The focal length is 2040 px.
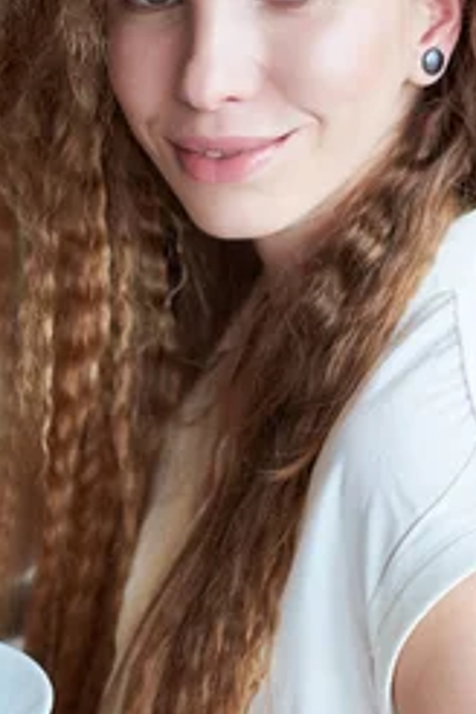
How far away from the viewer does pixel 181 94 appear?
1048 mm

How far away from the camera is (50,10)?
3.85ft

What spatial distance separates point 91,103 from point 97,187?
6 centimetres

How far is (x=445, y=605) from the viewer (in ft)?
2.89

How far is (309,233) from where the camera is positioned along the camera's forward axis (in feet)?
3.67

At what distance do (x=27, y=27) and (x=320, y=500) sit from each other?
38cm

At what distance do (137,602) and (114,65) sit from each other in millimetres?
297

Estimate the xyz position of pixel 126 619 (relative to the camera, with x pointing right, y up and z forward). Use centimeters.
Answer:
(-6, -15, 114)

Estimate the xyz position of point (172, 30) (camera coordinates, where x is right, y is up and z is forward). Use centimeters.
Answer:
(-3, 17, 106)

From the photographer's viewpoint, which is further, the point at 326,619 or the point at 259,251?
the point at 259,251

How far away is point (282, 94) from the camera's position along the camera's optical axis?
40.8 inches

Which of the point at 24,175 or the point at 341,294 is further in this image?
the point at 24,175

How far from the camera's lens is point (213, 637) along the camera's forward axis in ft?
3.36

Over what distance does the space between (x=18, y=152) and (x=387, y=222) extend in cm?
28

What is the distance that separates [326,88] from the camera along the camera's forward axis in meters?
1.04

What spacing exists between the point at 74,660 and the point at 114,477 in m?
0.12

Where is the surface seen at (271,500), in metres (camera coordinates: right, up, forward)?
(0.02, -0.07, 1.03)

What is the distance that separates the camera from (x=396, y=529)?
3.03 ft

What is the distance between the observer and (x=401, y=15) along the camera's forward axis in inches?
41.8

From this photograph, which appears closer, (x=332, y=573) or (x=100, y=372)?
(x=332, y=573)

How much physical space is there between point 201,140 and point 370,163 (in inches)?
4.0
